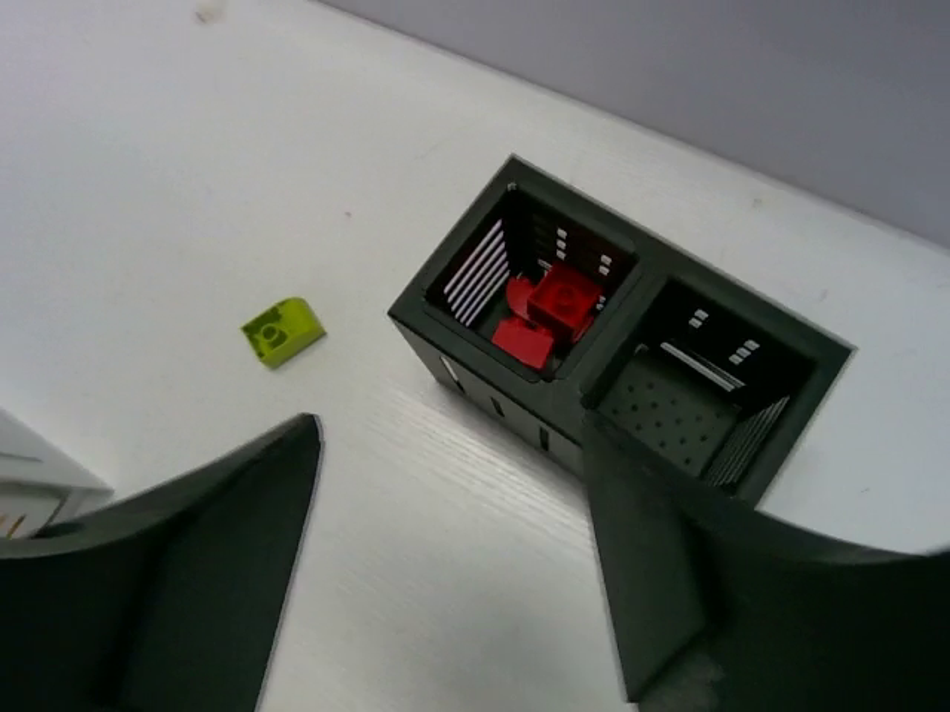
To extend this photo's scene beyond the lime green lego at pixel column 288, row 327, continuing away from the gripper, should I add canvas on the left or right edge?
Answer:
Left.
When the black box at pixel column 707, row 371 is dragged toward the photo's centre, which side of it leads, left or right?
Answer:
Left.
